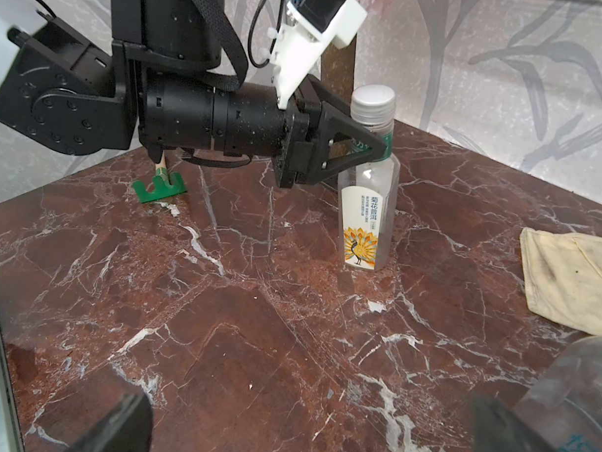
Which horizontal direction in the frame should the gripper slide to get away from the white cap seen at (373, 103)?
Left.
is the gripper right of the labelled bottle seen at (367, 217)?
No.
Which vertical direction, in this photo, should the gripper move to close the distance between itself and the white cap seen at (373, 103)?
Up.
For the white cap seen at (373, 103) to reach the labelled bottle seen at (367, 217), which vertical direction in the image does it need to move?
Down.
